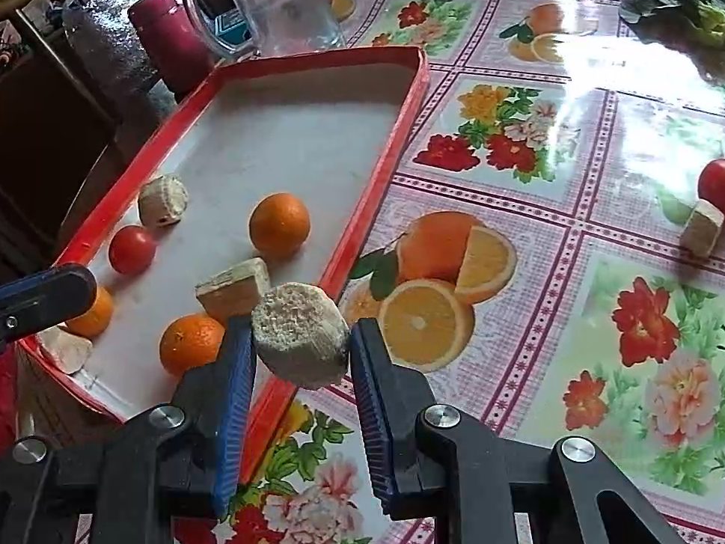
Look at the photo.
[request] Who is nearer to the camera, the round beige chunk at (299, 345) or the flowered tablecloth at (662, 332)? Tell me briefly.
[reply] Pretty sure it's the round beige chunk.
[request] Width of the round beige chunk at (299, 345) greater than 0.01m?
[reply] Yes.
